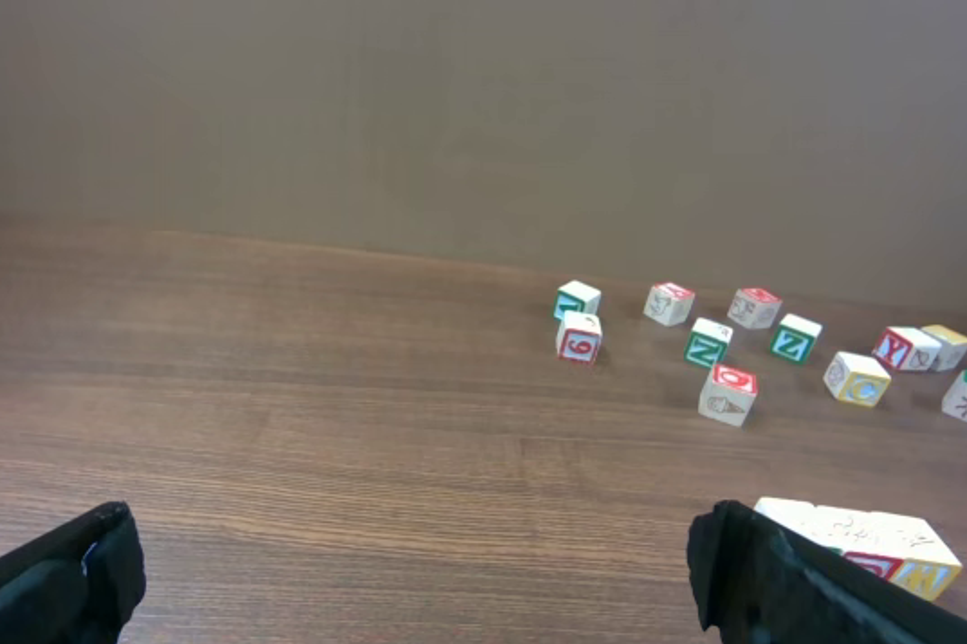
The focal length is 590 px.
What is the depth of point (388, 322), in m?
0.50
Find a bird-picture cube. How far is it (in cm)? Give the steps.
Position in the image: (670, 298)
Edge pixels: (647, 295), (688, 311)
Size in the image = sqrt((688 - 647)^2 + (311 - 295)^2) = 44 px
Actual size ≈ 3.9 cm
Distance = focal length * actual size / size in the image = 590 * 3.9 / 44 = 52.3 cm
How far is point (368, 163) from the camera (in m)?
0.58
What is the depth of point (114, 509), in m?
0.09
